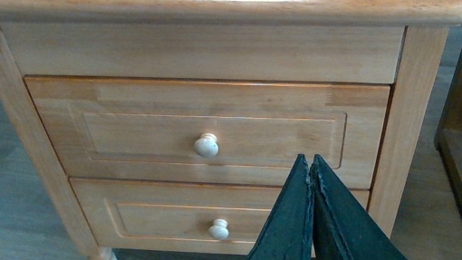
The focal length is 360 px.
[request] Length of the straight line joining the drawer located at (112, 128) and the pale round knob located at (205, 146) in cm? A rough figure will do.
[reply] 11 cm.
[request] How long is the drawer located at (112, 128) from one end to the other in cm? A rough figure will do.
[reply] 36 cm.
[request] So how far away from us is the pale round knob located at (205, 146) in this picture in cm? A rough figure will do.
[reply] 37 cm.
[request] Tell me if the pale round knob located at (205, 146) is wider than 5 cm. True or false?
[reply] False.
